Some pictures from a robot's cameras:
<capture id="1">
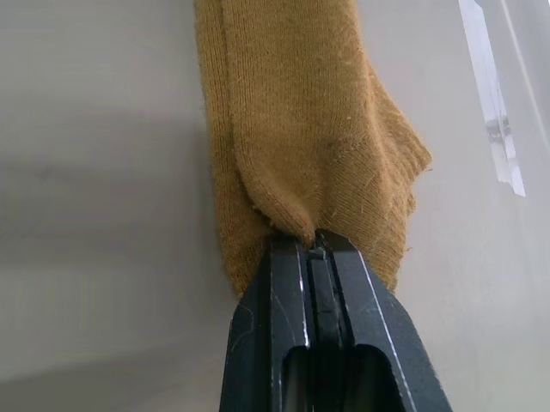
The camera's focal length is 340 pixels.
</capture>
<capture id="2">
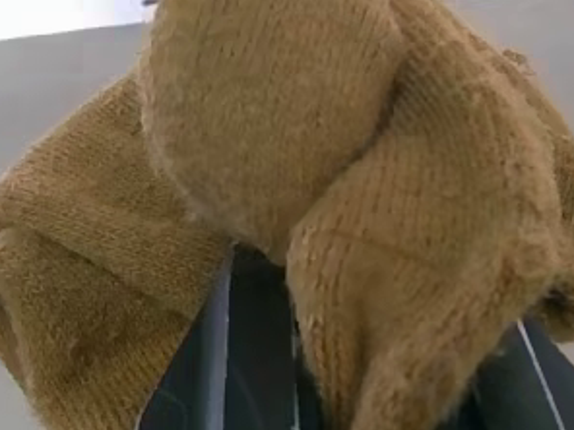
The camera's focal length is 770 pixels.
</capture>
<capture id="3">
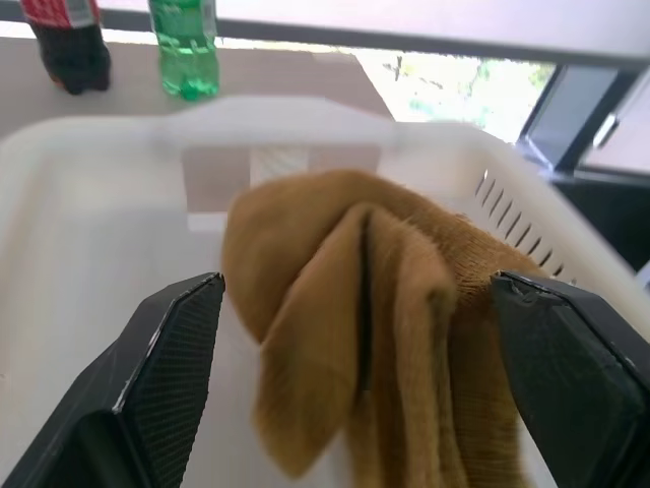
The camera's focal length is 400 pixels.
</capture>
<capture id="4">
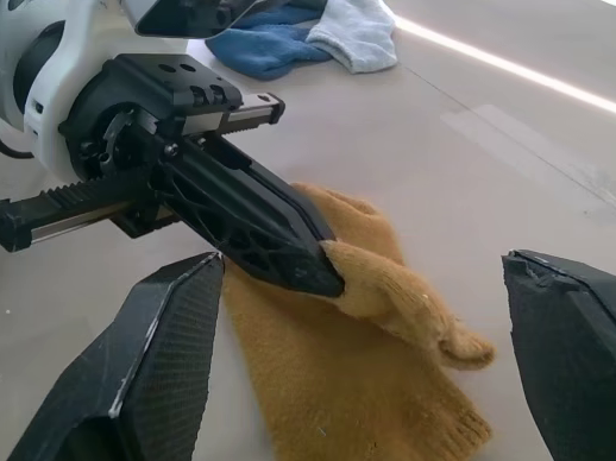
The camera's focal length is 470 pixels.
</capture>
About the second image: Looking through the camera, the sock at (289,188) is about 73 mm away.
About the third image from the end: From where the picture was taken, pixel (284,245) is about 75 mm away.
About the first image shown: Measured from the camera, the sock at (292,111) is 106 mm away.
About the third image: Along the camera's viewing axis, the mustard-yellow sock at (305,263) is 119 mm out.
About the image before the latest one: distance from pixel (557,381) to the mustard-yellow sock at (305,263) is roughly 70 mm
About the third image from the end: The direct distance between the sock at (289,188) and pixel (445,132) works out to 15 mm.
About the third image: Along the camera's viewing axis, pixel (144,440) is 61 mm out.
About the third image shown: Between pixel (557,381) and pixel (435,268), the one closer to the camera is pixel (557,381).
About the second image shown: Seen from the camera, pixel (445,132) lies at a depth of 70 mm.
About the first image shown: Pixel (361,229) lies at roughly 101 mm from the camera.
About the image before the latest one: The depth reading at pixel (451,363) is 105 mm.
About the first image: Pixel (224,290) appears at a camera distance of 92 mm.
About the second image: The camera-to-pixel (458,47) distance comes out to 73 mm.
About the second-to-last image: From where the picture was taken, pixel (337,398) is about 107 mm away.
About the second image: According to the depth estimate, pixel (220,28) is 71 mm from the camera.
